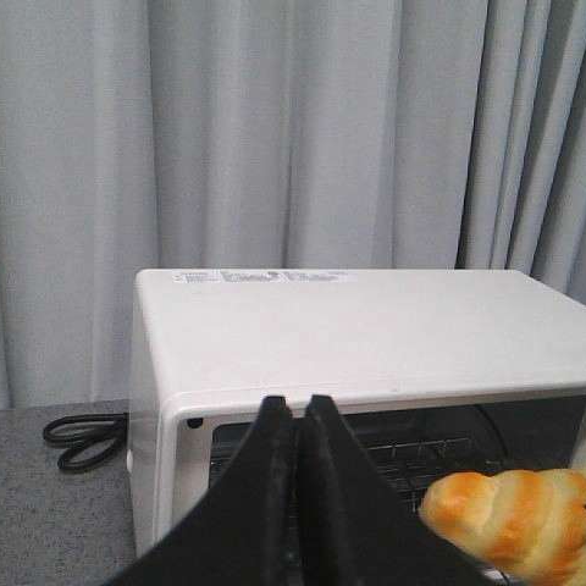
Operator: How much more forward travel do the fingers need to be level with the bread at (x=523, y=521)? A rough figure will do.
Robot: 11 cm
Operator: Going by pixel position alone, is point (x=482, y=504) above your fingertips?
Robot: no
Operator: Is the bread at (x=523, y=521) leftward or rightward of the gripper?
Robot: right
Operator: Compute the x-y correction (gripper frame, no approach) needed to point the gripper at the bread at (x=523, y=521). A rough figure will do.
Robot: 10 cm to the right, 13 cm down
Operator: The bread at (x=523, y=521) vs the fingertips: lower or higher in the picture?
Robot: lower
